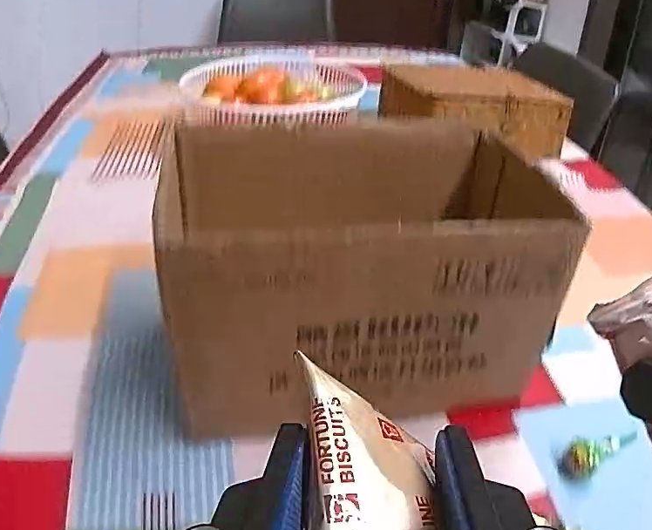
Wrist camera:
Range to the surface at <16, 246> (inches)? 19
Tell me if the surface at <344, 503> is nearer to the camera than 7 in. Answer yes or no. Yes.
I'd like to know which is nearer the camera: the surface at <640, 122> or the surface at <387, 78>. surface at <387, 78>
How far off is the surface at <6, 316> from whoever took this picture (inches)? 16
